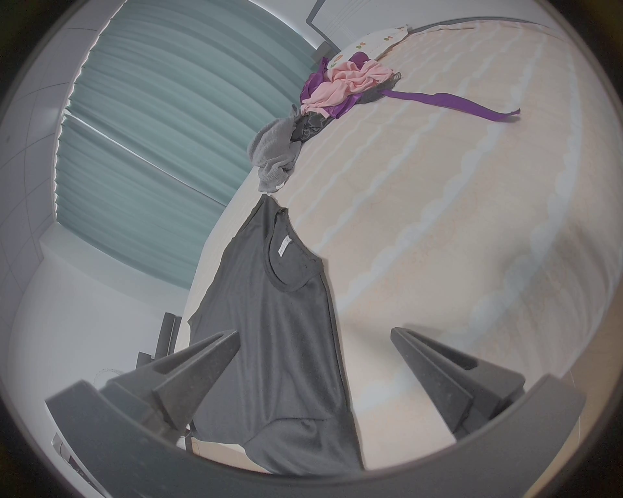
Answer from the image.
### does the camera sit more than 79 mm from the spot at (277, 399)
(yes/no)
Yes.

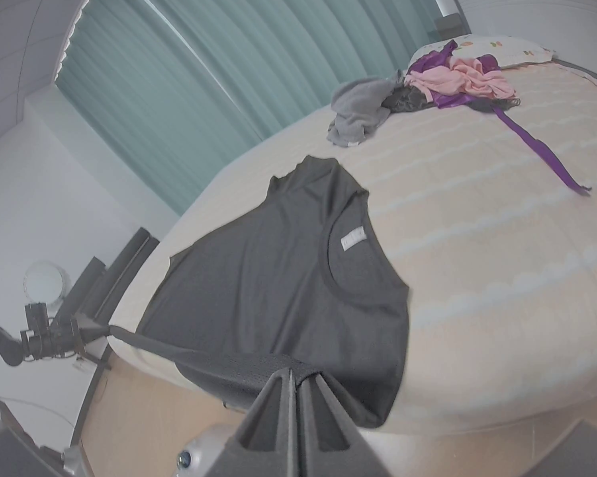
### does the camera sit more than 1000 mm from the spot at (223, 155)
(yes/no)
Yes.

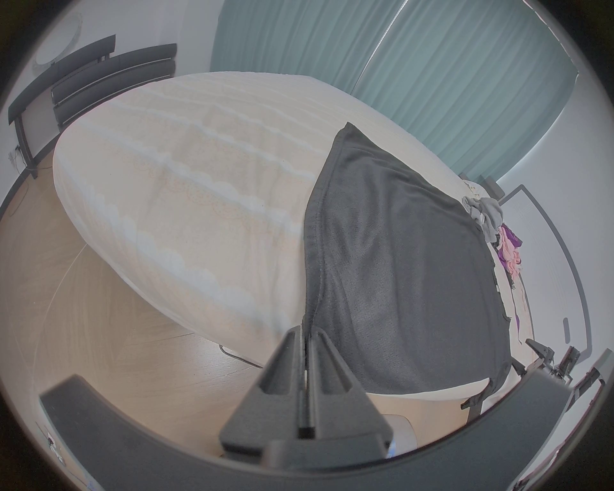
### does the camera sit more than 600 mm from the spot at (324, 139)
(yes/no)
No.

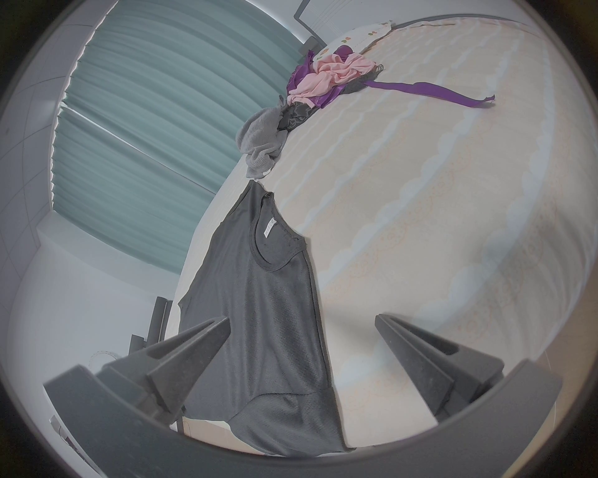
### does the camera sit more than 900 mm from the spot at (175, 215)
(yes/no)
Yes.

